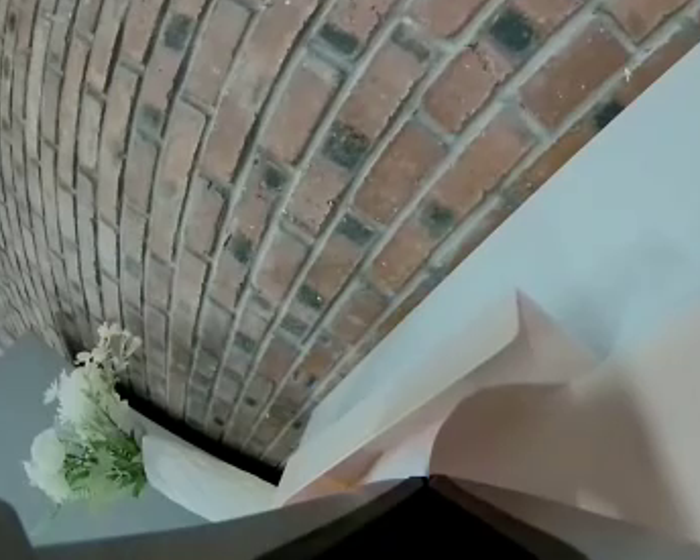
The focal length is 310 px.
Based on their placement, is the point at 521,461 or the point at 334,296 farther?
the point at 334,296

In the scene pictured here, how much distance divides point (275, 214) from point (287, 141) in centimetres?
8.8

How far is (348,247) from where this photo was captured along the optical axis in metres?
0.373

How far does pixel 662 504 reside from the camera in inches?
1.64

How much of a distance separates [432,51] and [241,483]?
49.6 cm

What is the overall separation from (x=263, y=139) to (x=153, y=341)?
1.680ft

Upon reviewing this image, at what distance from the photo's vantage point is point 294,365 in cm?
52.6

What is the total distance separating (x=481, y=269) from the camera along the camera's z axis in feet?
0.893

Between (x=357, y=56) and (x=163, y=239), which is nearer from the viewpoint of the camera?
(x=357, y=56)

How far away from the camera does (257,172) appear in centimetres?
35.9

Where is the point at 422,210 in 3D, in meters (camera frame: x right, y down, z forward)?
(0.074, -0.075, 0.322)

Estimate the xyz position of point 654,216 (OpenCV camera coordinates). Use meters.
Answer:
(0.150, -0.040, 0.109)

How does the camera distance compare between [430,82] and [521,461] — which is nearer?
[521,461]

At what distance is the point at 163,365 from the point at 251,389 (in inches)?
9.36

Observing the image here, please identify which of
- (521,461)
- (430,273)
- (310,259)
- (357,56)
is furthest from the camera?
(310,259)

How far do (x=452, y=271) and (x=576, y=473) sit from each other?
0.913ft

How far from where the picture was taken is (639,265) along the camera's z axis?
103 mm

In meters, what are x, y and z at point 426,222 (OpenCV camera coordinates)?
(0.080, -0.063, 0.327)

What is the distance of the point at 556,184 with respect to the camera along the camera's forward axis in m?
0.233

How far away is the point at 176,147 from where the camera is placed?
1.221ft

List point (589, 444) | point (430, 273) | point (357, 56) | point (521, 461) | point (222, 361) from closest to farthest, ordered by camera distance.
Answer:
point (589, 444) → point (521, 461) → point (357, 56) → point (430, 273) → point (222, 361)

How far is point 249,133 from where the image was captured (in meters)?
0.337

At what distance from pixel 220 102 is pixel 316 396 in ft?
1.564
